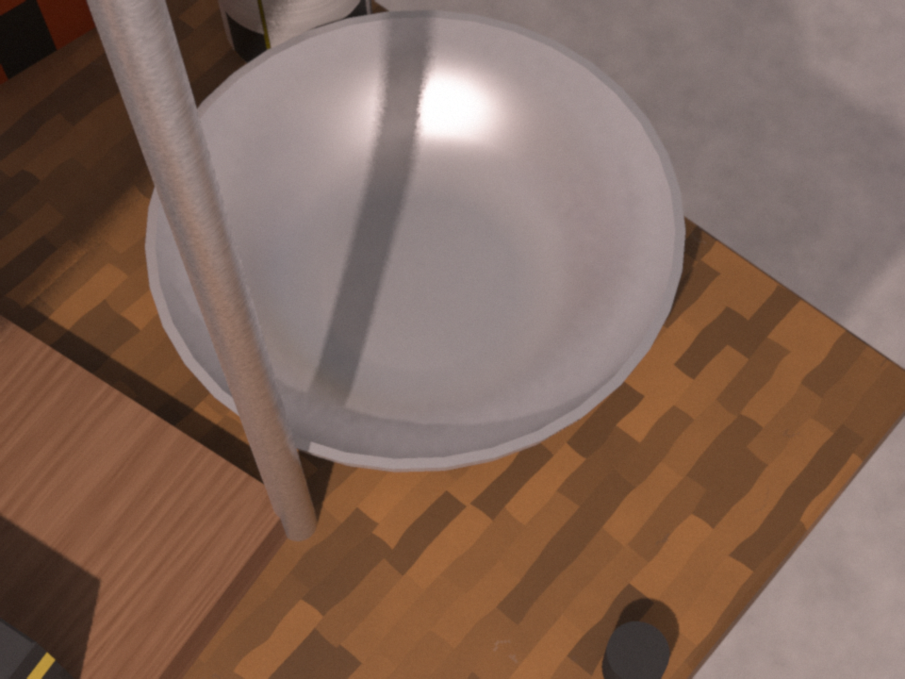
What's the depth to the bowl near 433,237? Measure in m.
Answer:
About 0.455 meters
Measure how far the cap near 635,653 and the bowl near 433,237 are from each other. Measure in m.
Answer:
About 0.153 meters
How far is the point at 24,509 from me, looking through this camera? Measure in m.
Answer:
About 0.399 meters
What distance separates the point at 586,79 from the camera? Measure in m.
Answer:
About 0.442 meters
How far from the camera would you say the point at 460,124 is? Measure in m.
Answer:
About 0.466 meters
